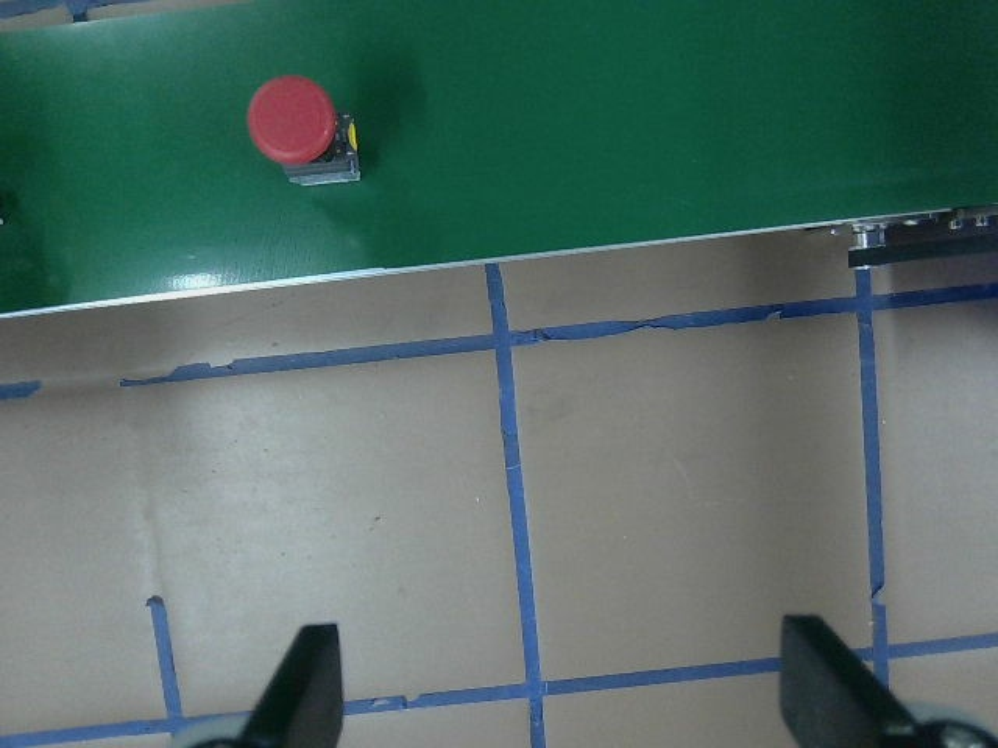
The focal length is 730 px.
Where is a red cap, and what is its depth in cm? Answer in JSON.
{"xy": [292, 116], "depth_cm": 33.0}
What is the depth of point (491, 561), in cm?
48.5
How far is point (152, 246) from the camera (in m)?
0.39
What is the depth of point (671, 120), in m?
0.39
